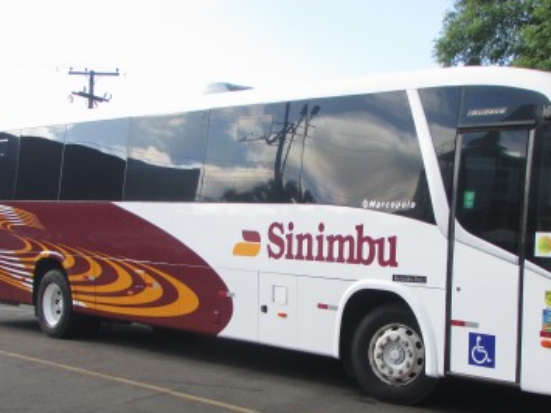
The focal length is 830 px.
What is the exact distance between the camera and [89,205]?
12.0m

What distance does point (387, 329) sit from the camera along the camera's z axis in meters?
8.37

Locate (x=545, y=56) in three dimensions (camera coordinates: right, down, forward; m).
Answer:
(7.06, -3.91, 21.67)

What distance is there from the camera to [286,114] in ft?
31.5

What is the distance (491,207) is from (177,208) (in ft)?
15.0

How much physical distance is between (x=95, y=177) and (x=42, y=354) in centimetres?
261

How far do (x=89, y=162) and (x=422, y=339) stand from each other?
6.22m

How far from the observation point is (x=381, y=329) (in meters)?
8.44

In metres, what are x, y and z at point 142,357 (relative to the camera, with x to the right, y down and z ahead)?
(-1.79, 2.03, 11.12)

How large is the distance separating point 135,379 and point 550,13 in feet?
54.4

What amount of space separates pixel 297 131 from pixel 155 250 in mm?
2797

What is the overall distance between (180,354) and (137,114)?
3.38 meters

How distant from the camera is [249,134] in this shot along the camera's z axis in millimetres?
9964

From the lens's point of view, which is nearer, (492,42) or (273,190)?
(273,190)

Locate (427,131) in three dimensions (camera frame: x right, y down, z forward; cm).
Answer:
(149, -73, 811)

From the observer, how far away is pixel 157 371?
32.9 ft

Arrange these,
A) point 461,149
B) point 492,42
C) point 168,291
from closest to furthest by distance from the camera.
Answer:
point 461,149 < point 168,291 < point 492,42

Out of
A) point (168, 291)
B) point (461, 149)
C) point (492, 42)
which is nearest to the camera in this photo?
point (461, 149)

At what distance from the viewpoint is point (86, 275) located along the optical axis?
39.7ft

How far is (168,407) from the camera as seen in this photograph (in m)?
8.03

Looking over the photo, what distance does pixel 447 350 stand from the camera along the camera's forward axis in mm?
7681

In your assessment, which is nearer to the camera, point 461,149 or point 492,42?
point 461,149

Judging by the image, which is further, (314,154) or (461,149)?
(314,154)
